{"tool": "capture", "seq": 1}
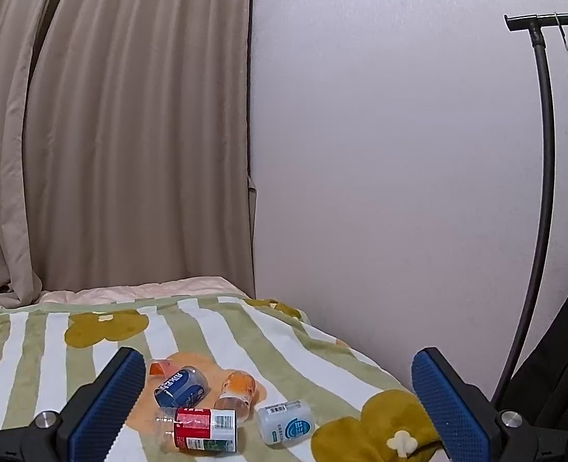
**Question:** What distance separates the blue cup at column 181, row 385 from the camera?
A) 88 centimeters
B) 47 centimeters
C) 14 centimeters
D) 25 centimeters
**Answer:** B

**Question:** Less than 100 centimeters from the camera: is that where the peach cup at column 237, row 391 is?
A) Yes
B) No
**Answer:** A

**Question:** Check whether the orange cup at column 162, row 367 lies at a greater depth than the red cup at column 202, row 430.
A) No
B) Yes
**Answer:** B

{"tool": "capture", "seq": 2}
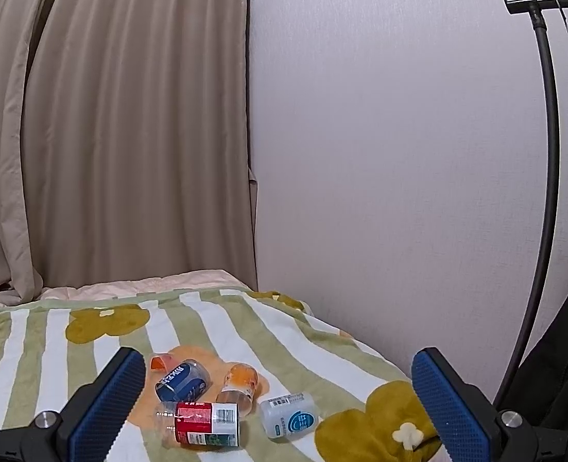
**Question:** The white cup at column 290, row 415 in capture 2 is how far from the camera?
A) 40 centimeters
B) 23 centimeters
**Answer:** A

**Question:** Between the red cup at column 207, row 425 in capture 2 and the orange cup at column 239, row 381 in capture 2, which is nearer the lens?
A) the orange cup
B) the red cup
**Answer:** B

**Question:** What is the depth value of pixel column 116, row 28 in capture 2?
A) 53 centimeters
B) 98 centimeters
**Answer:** B

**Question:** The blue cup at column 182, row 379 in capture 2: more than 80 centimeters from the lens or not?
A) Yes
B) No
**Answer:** B

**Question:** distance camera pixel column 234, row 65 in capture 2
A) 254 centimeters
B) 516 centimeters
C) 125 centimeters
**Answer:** C

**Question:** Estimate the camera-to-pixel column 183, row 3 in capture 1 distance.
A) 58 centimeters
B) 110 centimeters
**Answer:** B

